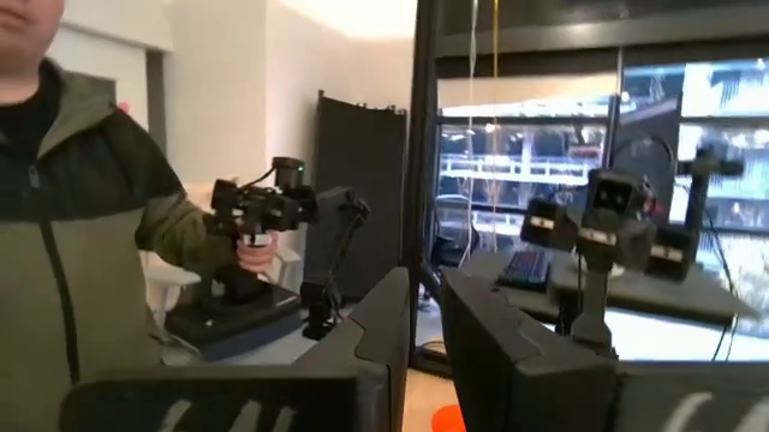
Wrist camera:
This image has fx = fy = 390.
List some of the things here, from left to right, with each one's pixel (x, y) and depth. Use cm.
- black folding panel: [361, 148], 351.5 cm
- black keyboard: [528, 269], 137.2 cm

